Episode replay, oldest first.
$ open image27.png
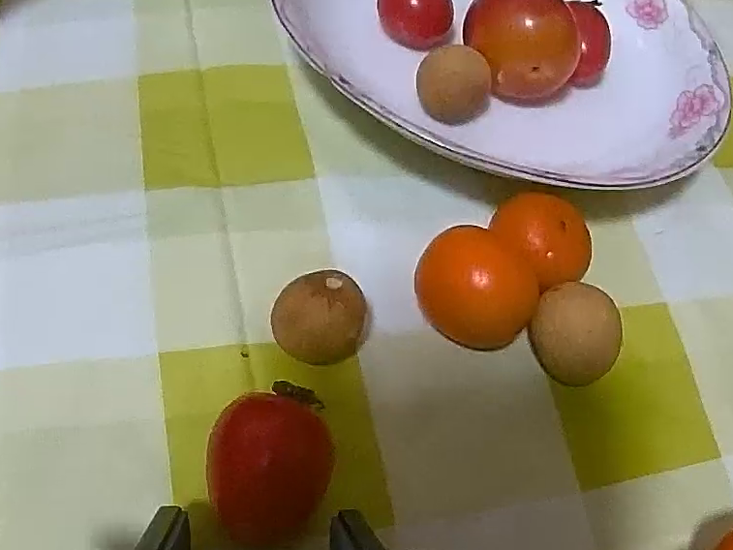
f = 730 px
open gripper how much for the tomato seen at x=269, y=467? I'd estimate 2.8 centimeters.
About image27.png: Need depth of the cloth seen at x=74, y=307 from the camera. 19.9 centimeters, roughly.
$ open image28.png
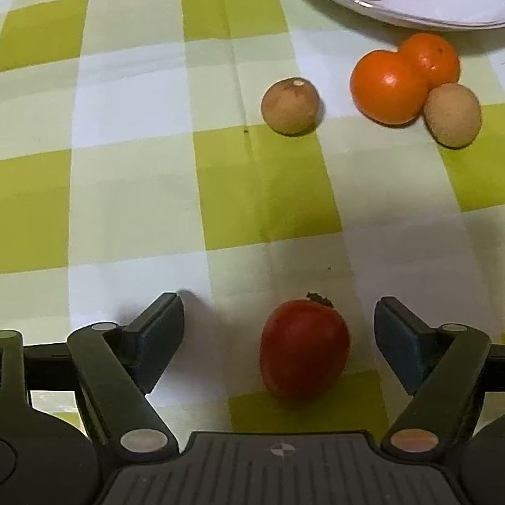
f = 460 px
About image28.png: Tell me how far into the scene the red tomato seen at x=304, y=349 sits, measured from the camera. 13.6 centimeters, roughly.
